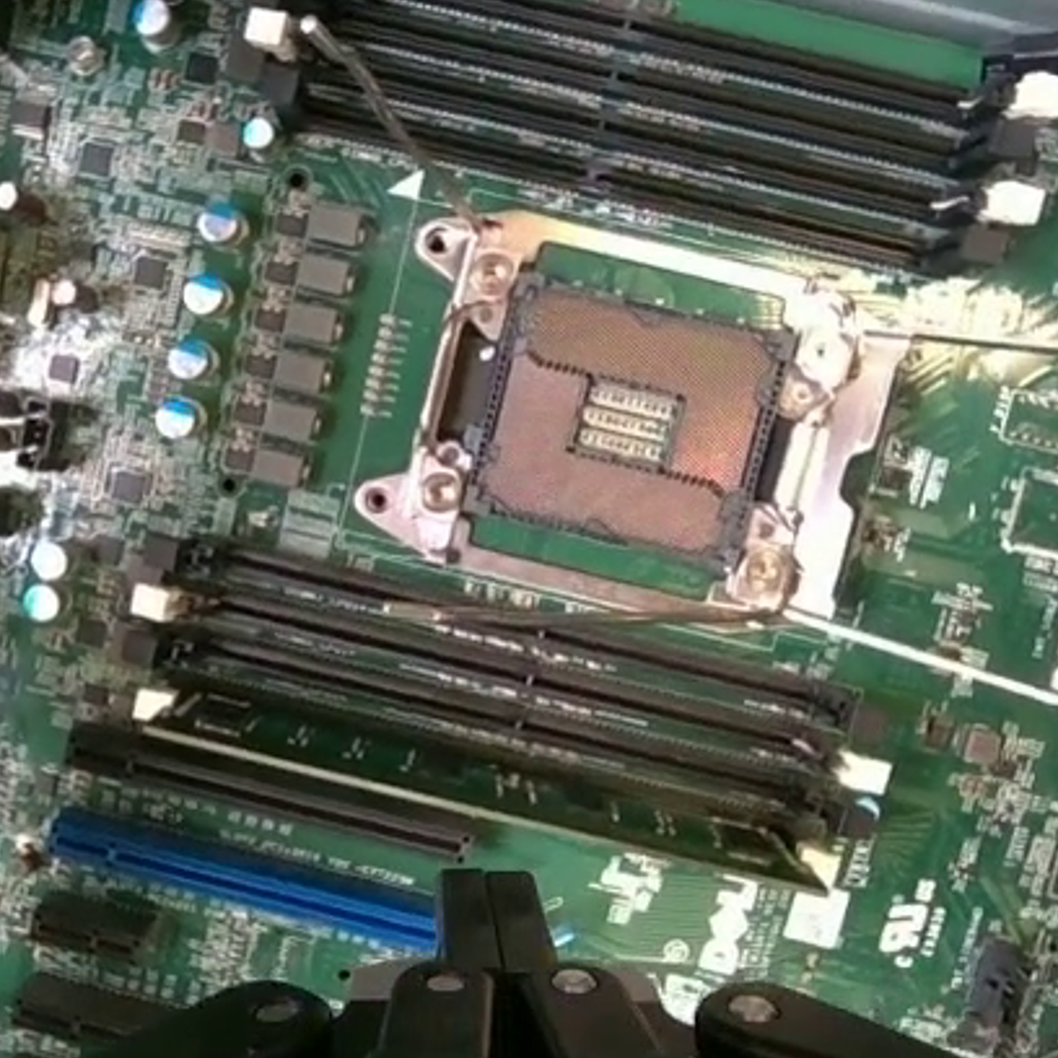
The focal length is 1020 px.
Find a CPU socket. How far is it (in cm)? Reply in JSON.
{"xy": [634, 418], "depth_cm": 21.6}
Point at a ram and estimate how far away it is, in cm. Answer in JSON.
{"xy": [488, 787], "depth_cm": 20.5}
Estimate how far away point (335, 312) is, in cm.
21.1
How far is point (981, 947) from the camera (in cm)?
22.1
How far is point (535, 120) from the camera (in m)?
0.209
